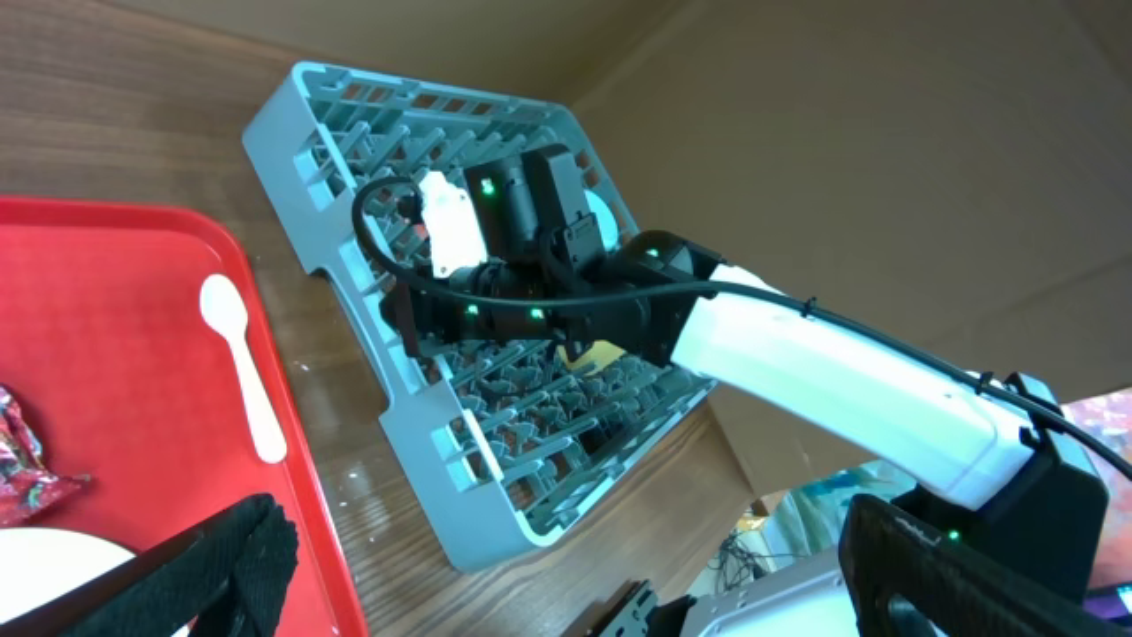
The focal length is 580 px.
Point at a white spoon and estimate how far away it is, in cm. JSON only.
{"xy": [221, 303], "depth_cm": 45.5}
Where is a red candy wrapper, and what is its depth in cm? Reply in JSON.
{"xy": [32, 487], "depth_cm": 32.3}
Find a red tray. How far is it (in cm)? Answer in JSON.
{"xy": [115, 361], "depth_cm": 39.7}
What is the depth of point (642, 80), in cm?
99.8
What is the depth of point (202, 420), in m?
0.420
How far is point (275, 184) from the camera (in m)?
0.541
